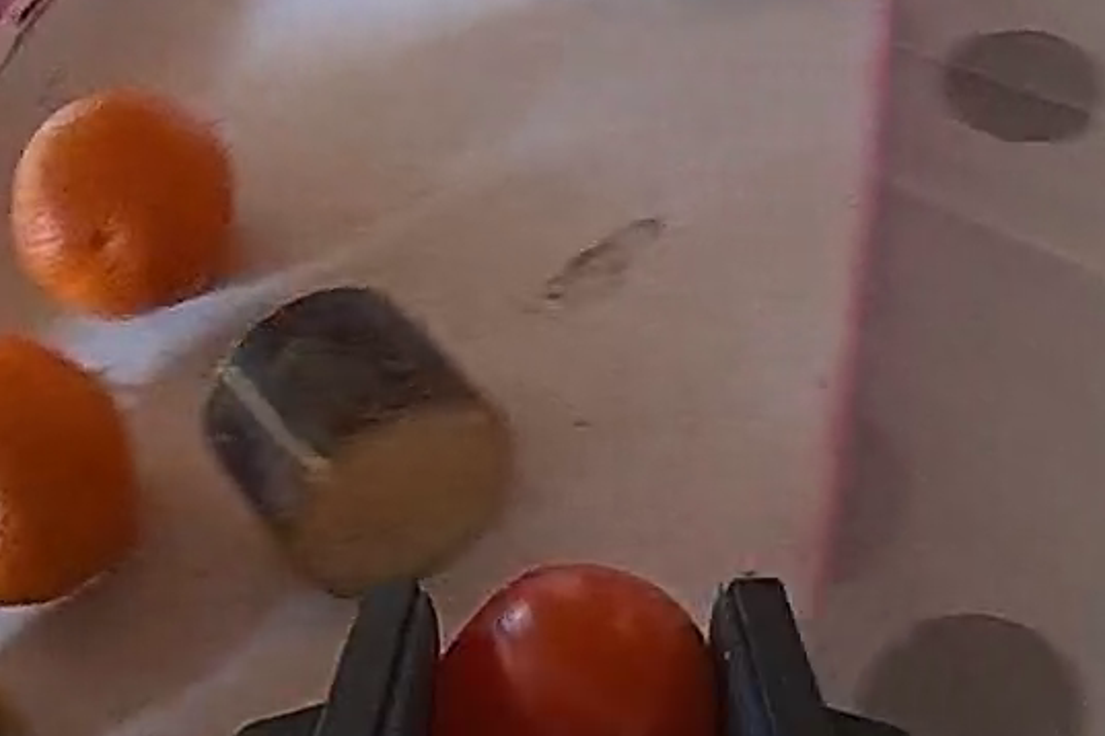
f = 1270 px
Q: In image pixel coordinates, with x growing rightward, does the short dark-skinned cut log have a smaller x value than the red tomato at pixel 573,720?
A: yes
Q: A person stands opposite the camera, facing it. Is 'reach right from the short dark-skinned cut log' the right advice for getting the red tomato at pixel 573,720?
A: no
